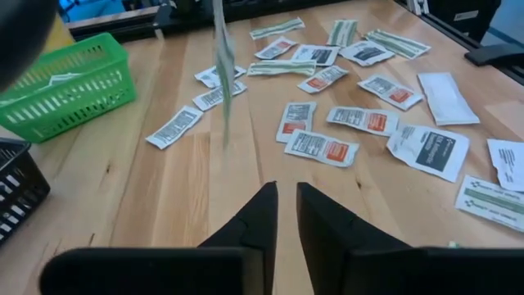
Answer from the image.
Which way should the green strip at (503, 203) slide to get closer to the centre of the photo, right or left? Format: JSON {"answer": "left"}
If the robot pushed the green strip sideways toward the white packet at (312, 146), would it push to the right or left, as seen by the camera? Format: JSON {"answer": "left"}
